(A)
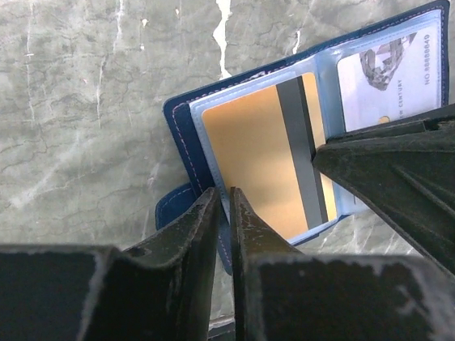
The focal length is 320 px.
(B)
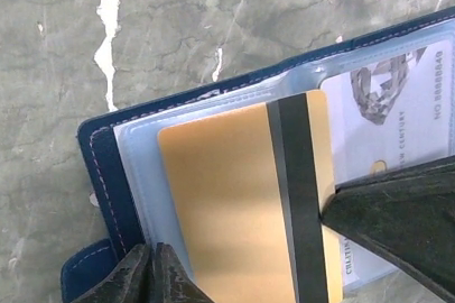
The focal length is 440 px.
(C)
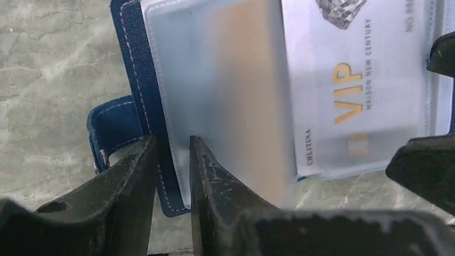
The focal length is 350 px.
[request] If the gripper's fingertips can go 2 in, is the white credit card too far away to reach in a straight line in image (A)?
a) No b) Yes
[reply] b
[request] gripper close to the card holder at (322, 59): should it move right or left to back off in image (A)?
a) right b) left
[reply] b
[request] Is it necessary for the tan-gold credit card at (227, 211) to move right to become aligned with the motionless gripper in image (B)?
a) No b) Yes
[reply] a
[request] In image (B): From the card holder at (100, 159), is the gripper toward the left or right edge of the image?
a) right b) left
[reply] a
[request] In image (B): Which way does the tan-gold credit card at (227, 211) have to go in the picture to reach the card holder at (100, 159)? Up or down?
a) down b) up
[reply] b
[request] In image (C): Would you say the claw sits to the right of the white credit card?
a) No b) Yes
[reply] a
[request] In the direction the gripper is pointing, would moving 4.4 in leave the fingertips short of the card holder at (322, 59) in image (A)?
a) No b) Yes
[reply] a
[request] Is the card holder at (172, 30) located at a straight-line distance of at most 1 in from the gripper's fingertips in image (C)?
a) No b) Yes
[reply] a
